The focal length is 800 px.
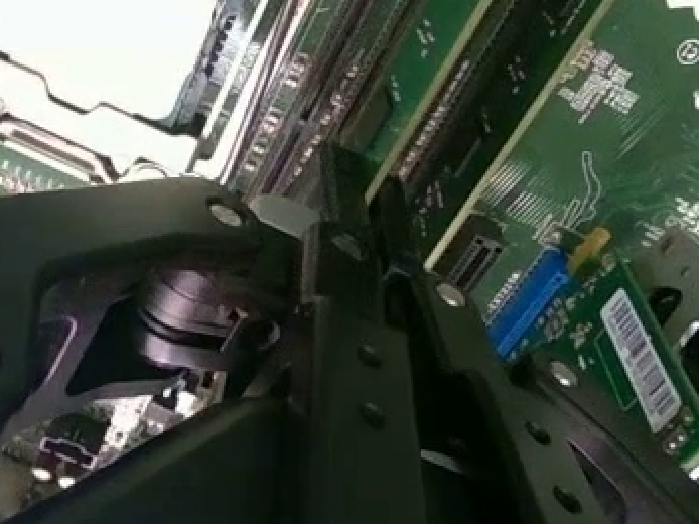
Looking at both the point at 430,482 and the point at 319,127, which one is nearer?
the point at 430,482

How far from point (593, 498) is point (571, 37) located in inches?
3.17

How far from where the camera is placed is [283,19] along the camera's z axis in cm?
15.7

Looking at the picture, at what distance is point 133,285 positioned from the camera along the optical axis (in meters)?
0.102

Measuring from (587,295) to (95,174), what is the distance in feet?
0.360

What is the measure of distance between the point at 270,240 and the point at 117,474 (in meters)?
0.057

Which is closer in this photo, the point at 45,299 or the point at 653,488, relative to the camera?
the point at 45,299

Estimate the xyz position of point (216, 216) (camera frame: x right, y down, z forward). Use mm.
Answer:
(-19, -6, 112)

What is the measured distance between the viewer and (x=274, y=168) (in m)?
0.177

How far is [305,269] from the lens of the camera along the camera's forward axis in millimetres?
116

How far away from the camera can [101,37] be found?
0.156 meters

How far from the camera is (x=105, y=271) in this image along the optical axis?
0.302 ft

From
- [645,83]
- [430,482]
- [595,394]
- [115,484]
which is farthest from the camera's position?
[645,83]

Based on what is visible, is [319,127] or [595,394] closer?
[595,394]

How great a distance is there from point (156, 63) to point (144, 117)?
0.013 metres

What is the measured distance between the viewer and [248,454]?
0.080m

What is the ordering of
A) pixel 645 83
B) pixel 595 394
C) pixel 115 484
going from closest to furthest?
1. pixel 115 484
2. pixel 595 394
3. pixel 645 83

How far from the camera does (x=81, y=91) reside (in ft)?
0.534

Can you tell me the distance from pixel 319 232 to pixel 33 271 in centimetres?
5.2

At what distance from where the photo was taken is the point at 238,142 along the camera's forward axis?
17.3cm

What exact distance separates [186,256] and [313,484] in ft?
0.139

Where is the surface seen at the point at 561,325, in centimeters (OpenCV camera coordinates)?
(4.5, 1.4, 17.5)

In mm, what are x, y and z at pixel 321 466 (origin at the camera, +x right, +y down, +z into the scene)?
(-3, 19, 73)
